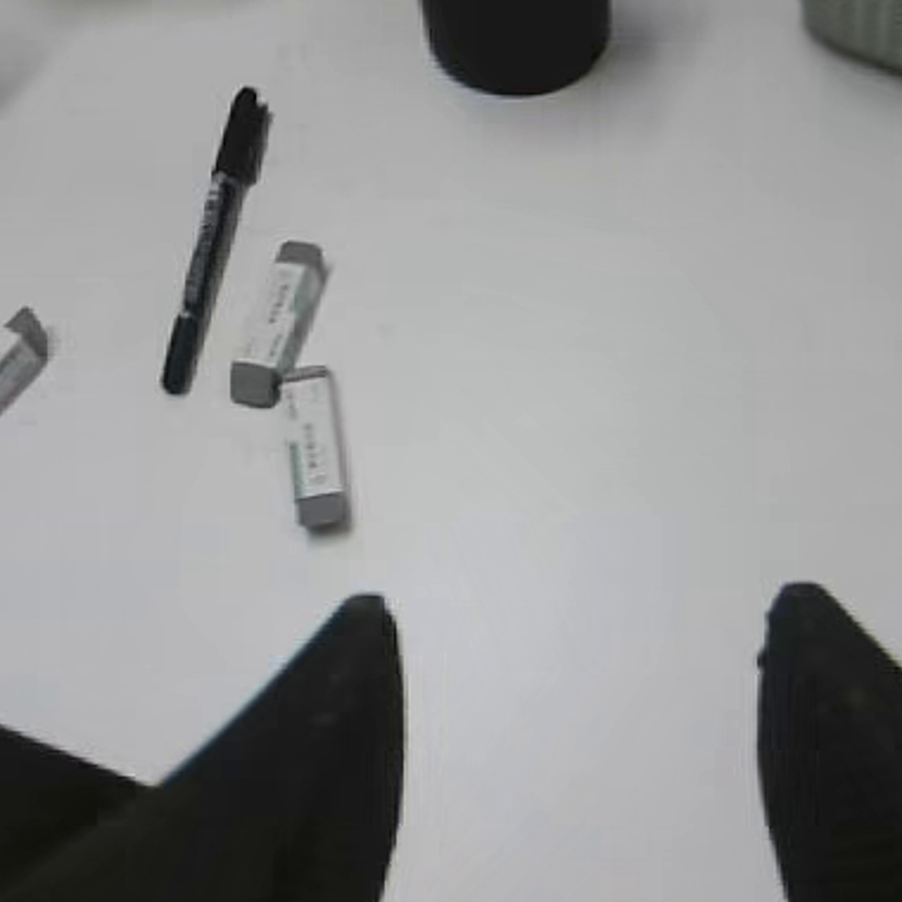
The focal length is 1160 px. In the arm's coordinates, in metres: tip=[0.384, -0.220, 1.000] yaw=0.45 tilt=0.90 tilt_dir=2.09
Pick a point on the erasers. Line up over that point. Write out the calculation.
Erasers: pixel (312, 449)
Going straight down, the gripper lands at: (648, 899)
Offset right in the picture ~ -0.101 m
Offset up in the picture ~ 0.134 m
Picture right, in the arm's axes = (cos(yaw), sin(yaw)) = (cos(0.45), sin(0.45)) = (0.900, 0.435)
Picture up, in the arm's axes = (-sin(yaw), cos(yaw)) = (-0.435, 0.900)
Move = offset right * picture right + offset up * picture up = -0.101 * (0.900, 0.435) + 0.134 * (-0.435, 0.900) = (-0.149, 0.077) m
Target = tip + move = (0.384, -0.220) + (-0.149, 0.077) = (0.235, -0.143) m
Length of the move = sqrt((-0.149)**2 + 0.077**2) = 0.168 m
Lined up before moving (within 0.02 m)? 0.168 >= 0.02, so no
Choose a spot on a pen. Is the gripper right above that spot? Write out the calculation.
Pen: pixel (207, 236)
Going straight down, the gripper lands at: (648, 899)
Offset right in the picture ~ -0.147 m
Offset up in the picture ~ 0.222 m
Picture right, in the arm's axes = (cos(yaw), sin(yaw)) = (cos(0.45), sin(0.45)) = (0.900, 0.435)
Picture up, in the arm's axes = (-sin(yaw), cos(yaw)) = (-0.435, 0.900)
Move = offset right * picture right + offset up * picture up = -0.147 * (0.900, 0.435) + 0.222 * (-0.435, 0.900) = (-0.229, 0.136) m
Target = tip + move = (0.384, -0.220) + (-0.229, 0.136) = (0.155, -0.084) m
Length of the move = sqrt((-0.229)**2 + 0.136**2) = 0.266 m
Lined up (within 0.02 m)? 0.266 >= 0.02, so no
